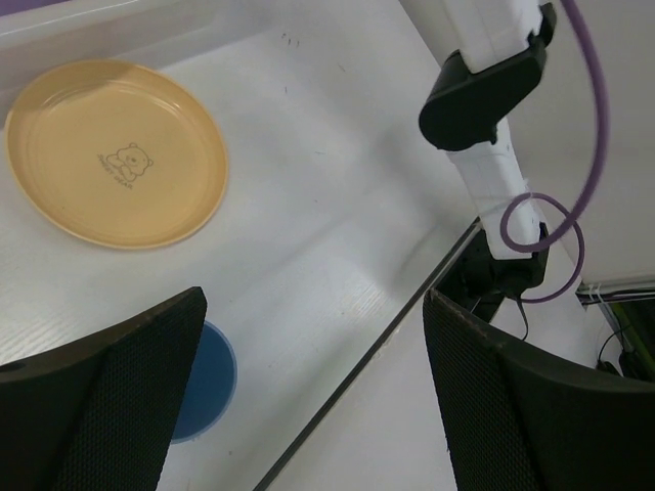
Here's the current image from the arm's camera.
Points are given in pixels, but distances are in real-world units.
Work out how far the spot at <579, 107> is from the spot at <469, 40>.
approx. 46.8 cm

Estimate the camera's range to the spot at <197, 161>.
approx. 44.9 cm

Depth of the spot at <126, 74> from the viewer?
approx. 42.0 cm

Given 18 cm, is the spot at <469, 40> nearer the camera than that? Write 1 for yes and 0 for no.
0

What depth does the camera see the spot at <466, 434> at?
approx. 10.2 cm

